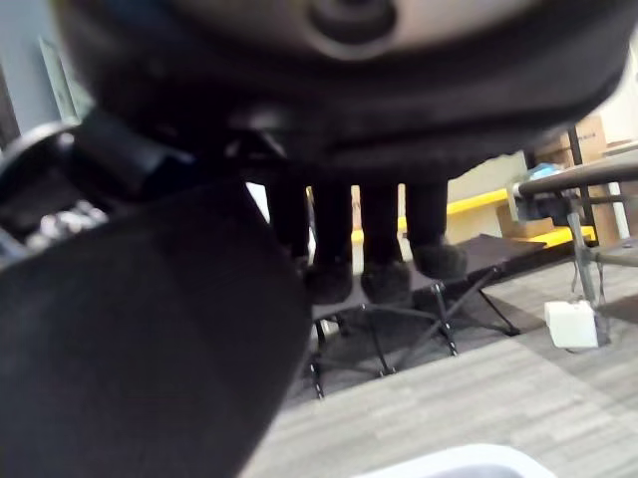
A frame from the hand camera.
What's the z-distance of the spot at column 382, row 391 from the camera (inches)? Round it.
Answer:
48 inches, roughly.
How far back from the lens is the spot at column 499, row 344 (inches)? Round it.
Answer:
Its depth is about 51 inches.
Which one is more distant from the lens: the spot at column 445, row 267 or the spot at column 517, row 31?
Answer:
Looks like the spot at column 445, row 267.
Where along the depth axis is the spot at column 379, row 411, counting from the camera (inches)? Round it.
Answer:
Its depth is about 44 inches.
